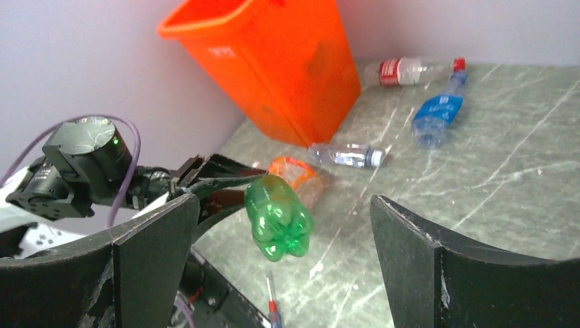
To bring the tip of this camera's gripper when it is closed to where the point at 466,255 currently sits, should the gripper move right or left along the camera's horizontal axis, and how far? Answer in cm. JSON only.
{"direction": "right", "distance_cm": 4.6}

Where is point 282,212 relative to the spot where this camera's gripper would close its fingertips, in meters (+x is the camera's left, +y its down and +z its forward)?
(0.006, 0.028, 0.131)

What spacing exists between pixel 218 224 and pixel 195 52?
0.409 metres

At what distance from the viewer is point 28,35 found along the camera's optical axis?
57.5cm

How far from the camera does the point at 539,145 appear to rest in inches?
19.99

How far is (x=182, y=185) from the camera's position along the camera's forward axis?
32.2 cm

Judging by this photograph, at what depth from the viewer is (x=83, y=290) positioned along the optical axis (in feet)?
0.230

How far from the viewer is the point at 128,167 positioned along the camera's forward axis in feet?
1.130

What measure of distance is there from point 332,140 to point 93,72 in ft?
1.885

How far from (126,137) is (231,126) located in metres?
0.314

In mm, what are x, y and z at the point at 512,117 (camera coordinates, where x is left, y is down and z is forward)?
(-413, -85, 558)

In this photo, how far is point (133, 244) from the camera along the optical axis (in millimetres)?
91

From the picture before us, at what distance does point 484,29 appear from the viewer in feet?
2.010

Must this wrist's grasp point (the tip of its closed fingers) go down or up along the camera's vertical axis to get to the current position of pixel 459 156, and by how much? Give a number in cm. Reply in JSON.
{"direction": "up", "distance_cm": 3.1}

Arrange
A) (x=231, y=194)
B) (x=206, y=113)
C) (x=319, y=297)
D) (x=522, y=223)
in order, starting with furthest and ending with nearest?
(x=206, y=113), (x=319, y=297), (x=522, y=223), (x=231, y=194)

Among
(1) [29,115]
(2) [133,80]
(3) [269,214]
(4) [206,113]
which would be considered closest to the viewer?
(3) [269,214]

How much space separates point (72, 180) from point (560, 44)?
32.32 inches

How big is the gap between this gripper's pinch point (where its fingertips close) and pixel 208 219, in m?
0.242

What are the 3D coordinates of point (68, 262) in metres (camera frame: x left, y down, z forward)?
(0.051, 0.022, 0.066)

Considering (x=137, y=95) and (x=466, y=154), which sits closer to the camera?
(x=466, y=154)

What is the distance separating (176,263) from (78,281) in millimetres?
56

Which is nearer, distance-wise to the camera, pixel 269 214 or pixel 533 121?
pixel 269 214

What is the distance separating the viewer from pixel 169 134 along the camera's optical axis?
2.715 ft

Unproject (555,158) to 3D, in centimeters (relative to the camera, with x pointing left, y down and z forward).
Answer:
(-43.0, -0.7, 48.4)

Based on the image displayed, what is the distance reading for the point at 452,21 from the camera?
640 millimetres

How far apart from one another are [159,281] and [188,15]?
69.9 cm

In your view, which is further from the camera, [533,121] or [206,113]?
[206,113]
